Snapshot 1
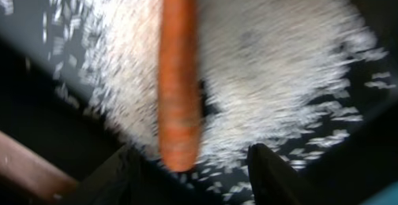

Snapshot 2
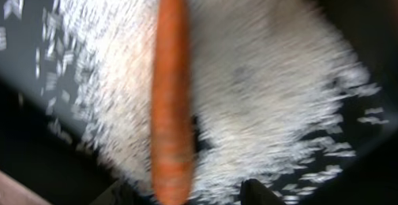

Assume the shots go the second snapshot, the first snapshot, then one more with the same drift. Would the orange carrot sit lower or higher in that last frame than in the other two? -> higher
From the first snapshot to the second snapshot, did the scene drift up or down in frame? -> down
